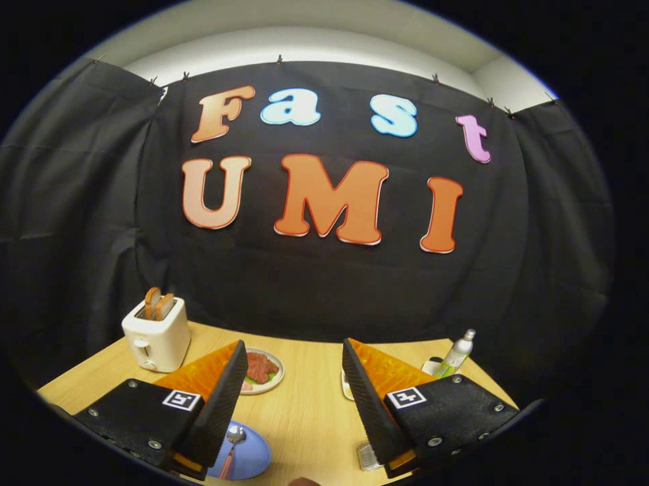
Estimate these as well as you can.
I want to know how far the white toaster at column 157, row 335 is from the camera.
0.321 meters
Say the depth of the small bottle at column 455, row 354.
0.409 meters
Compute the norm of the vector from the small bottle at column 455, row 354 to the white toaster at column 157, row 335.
0.689 meters
